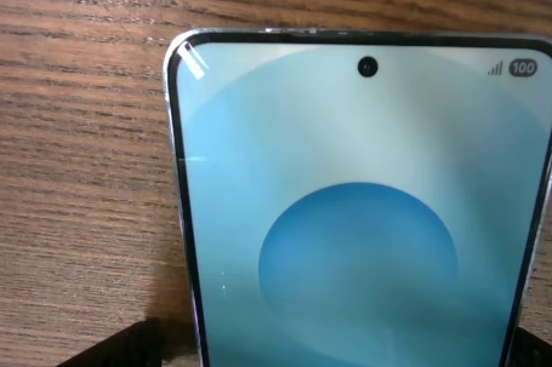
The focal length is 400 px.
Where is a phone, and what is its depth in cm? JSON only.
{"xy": [365, 139], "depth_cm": 7.0}
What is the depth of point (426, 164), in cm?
7.2
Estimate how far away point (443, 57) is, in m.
0.066
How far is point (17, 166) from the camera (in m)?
0.081
